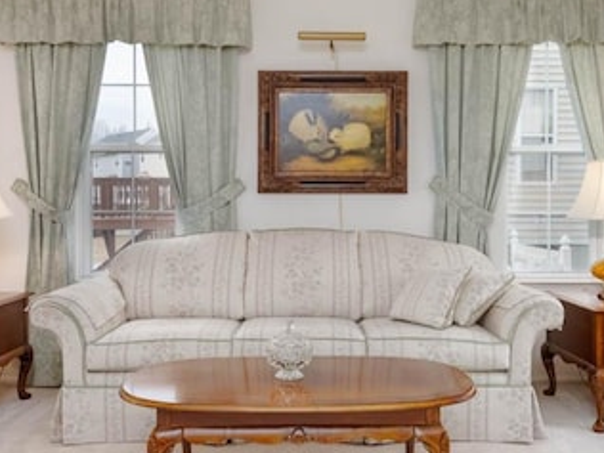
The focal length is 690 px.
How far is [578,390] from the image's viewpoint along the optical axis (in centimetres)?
405

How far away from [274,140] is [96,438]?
1957mm

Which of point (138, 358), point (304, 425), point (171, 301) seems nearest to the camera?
point (304, 425)

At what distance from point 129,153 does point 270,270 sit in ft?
4.04

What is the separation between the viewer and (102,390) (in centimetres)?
319

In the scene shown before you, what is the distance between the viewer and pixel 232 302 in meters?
3.78

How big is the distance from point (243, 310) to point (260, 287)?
0.16 meters

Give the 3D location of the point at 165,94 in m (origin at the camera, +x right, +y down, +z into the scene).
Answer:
(-0.83, -0.80, 4.15)

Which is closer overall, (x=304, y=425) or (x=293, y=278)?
(x=304, y=425)

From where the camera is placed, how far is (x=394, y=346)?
10.7ft

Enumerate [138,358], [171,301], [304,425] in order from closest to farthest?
[304,425], [138,358], [171,301]

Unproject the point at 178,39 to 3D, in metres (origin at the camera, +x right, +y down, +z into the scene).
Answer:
(-0.74, -1.13, 4.09)

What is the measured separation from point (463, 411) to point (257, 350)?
3.28 feet

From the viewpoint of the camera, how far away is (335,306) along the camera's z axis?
3.83 meters

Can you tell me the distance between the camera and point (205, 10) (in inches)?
161

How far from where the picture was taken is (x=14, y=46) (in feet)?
13.6

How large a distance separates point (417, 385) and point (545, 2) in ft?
8.99

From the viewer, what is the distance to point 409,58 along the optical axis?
13.8ft

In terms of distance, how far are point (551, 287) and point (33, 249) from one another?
10.4 ft

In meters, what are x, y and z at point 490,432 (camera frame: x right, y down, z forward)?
(0.87, 0.95, 3.20)

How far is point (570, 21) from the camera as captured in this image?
4096mm

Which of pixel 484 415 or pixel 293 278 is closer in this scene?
pixel 484 415

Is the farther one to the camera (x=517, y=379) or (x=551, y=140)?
(x=551, y=140)
